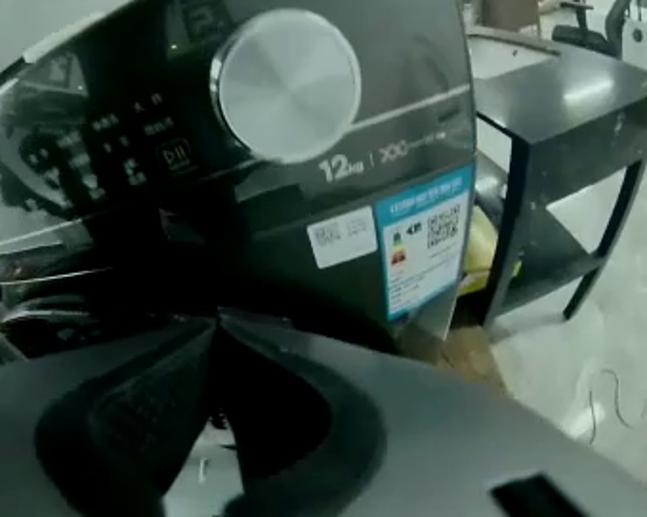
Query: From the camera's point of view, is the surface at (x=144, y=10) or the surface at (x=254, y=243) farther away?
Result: The surface at (x=254, y=243)
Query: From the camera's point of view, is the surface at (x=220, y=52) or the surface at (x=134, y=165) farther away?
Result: The surface at (x=134, y=165)
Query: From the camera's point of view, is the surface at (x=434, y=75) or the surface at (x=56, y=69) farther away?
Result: The surface at (x=434, y=75)
